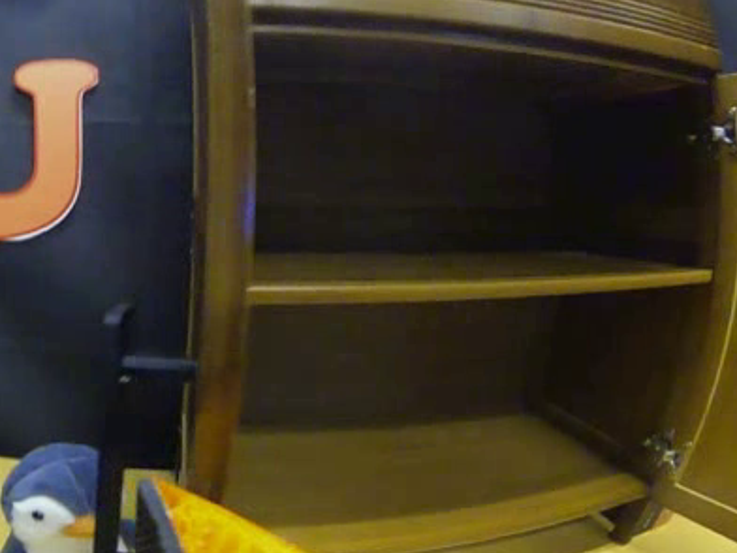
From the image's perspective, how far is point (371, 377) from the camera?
0.81 m

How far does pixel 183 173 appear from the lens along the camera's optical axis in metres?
0.79

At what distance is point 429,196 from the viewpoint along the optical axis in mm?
782

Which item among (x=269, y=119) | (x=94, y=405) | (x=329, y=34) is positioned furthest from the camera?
(x=94, y=405)

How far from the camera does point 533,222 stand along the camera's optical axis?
84.2 cm

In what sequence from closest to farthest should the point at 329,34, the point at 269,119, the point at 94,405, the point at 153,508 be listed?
the point at 153,508, the point at 329,34, the point at 269,119, the point at 94,405

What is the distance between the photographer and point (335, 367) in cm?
78.7

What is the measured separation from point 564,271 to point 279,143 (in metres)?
0.37

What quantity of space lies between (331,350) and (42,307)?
405mm

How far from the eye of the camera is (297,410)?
0.79m

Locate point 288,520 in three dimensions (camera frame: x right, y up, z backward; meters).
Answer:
(-0.053, -0.262, -0.540)

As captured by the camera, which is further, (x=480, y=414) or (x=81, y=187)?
(x=480, y=414)

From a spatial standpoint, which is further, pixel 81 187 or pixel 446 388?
pixel 446 388

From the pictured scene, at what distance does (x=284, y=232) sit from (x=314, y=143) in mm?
127

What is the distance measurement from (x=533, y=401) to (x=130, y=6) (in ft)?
2.92

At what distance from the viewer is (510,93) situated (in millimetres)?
744

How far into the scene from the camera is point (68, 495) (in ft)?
1.17

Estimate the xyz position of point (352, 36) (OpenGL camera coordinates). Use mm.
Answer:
(1, 195, -418)

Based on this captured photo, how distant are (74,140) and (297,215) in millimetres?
329

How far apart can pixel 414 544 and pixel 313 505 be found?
0.12 meters

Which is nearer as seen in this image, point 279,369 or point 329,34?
point 329,34

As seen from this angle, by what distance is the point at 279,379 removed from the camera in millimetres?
767

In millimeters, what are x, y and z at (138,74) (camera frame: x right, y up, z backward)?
(-304, 323, -750)
